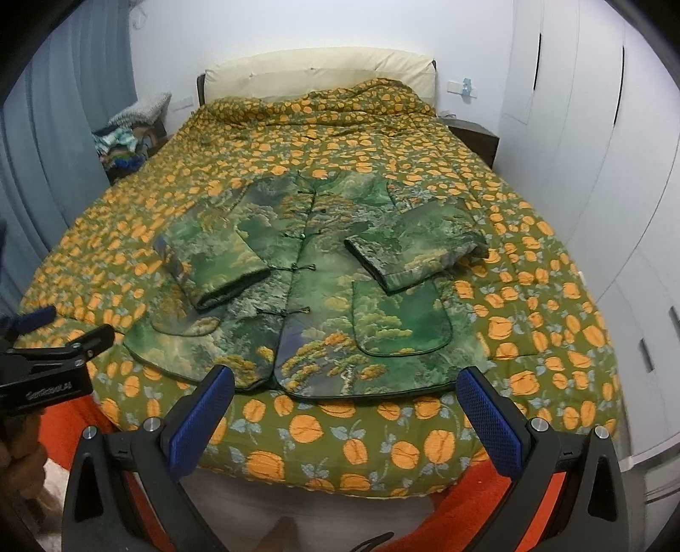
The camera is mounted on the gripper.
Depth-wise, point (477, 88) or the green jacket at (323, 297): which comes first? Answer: The green jacket at (323, 297), I think.
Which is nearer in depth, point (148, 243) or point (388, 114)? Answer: Should be point (148, 243).
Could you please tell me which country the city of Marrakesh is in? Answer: Morocco
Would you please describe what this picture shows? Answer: A bedroom seen from the foot of a bed, where a green patterned jacket is laid out on a floral quilt, with gripper jaws in the foreground, blue curtains on the left and white cupboards on the right.
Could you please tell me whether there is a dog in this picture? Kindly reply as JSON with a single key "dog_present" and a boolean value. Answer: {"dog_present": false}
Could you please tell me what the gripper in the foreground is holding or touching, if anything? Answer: Nothing; it's empty.
